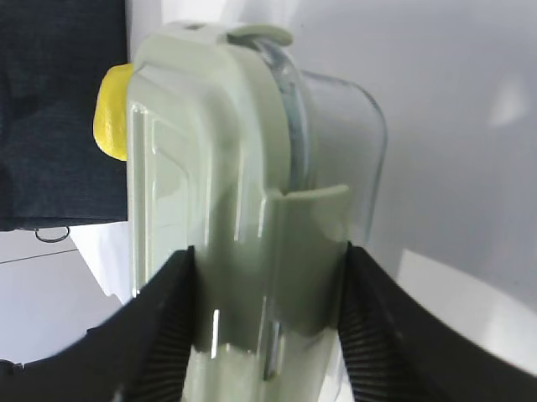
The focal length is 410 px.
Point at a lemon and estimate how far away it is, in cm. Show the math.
Pixel: (111, 110)
Edges: (108, 154), (115, 66)
Apparent size = √((115 − 108)² + (154 − 66)²) = 88 px
Physical size ≈ 6.0 cm
Distance from the camera = focal length × physical size ÷ apparent size = 410 × 6.0 ÷ 88 = 28.0 cm
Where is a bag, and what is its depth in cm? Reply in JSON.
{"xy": [60, 45], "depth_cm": 30.7}
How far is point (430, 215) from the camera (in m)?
0.121
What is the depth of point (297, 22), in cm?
16.2
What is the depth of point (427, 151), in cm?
12.0
